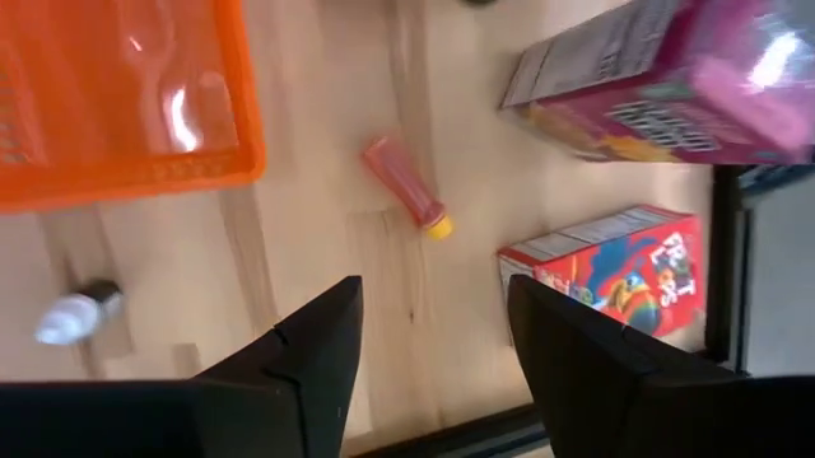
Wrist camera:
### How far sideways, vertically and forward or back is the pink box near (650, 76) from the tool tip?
Right 7.7 cm, up 5.4 cm and forward 6.0 cm.

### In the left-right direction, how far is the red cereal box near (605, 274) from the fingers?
Right 10.4 cm.

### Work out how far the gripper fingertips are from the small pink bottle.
13.0 cm.

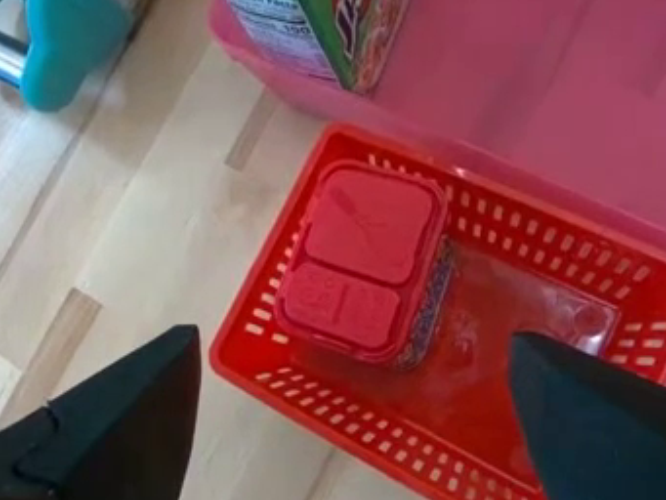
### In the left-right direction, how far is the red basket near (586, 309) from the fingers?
Right 11.2 cm.

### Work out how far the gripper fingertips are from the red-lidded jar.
10.7 cm.

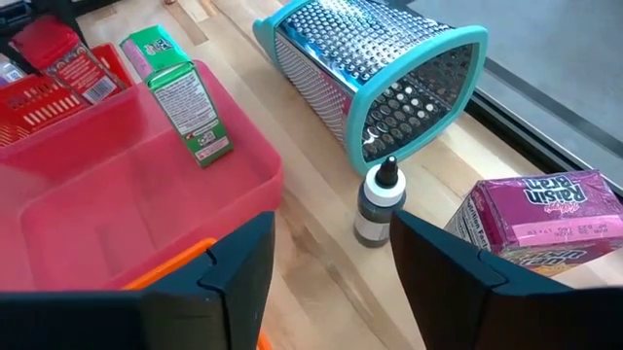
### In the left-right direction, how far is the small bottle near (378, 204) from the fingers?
Right 3.7 cm.

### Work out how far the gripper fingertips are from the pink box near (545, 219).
12.5 cm.

